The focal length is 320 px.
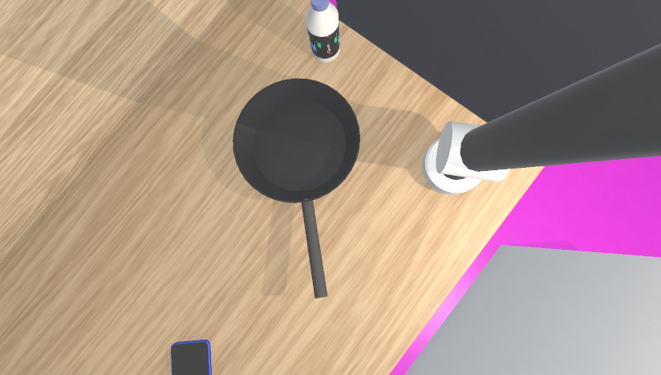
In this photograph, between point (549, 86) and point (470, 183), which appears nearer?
point (470, 183)

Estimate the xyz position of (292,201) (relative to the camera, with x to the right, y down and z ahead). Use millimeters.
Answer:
(-69, 26, 580)

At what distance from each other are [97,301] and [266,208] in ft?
1.235

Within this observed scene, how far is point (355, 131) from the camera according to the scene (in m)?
0.598

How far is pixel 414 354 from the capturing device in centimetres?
125.8

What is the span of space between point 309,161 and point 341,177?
0.269 feet

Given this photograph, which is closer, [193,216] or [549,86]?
[193,216]

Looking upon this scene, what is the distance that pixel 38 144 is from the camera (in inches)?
21.68

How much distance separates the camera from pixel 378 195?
0.618 meters

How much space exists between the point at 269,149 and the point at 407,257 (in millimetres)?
339

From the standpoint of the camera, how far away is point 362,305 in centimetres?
59.1

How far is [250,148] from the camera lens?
635 mm

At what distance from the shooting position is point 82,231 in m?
0.642

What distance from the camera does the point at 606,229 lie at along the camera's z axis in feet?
4.205

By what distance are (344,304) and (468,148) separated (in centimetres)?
35.3

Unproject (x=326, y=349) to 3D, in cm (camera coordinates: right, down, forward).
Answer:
(-0.7, 29.6, 58.4)

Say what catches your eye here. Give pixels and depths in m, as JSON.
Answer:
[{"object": "pan", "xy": [298, 150], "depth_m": 0.635}, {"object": "bottle", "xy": [323, 29], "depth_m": 0.558}]

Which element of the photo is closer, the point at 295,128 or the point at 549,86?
the point at 295,128
